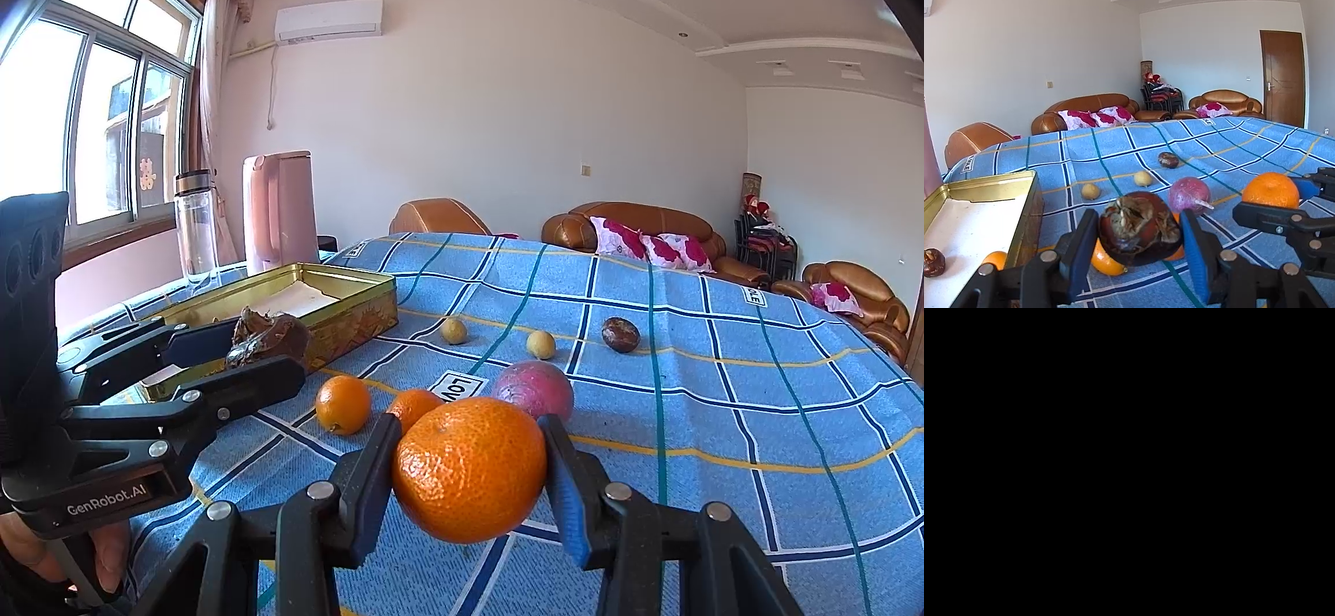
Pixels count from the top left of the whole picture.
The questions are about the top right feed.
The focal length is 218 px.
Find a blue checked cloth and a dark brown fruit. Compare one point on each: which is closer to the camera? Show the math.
Blue checked cloth: at (1234, 144), depth ≈ 49.5 cm
Dark brown fruit: at (1140, 229), depth ≈ 10.2 cm
Comparison: 10.2 < 49.5
Answer: dark brown fruit
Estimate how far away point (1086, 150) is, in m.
0.462
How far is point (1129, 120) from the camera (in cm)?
314.8
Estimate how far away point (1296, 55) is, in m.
3.044
